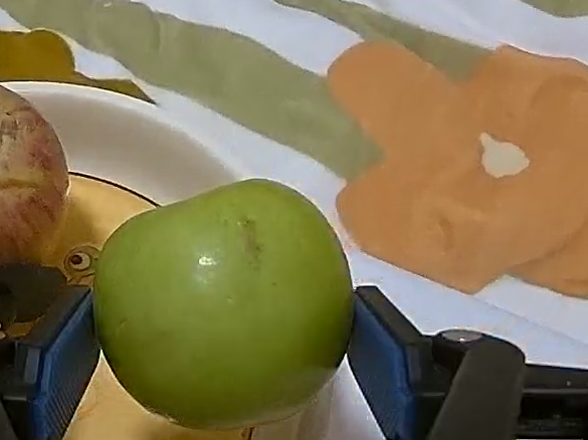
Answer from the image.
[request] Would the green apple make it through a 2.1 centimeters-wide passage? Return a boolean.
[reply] false
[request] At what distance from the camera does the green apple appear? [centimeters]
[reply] about 11.9 centimeters
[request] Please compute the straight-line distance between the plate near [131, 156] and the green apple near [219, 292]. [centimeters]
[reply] about 14.2 centimeters
